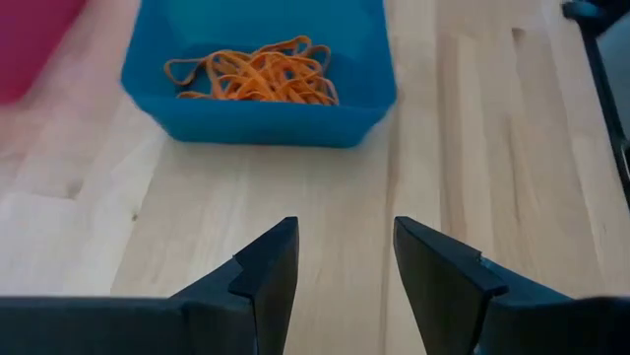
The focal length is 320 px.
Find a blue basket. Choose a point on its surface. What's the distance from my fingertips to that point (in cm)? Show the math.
Where the fingertips would meet: at (347, 236), depth ≈ 11.0 cm
Blue basket: at (187, 29), depth ≈ 28.4 cm
Ahead = object depth − fingertip depth = 28.4 − 11.0 = 17.4 cm
Right of the fingertips ≈ -12.7 cm
Down from the fingertips ≈ -15.5 cm
Straight-line distance = √(ahead² + right² + down²) = √(17.4² + (-12.7)² + (-15.5)²) = 26.5 cm
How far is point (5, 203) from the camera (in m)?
0.23
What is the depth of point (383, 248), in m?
0.25
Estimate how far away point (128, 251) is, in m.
0.22
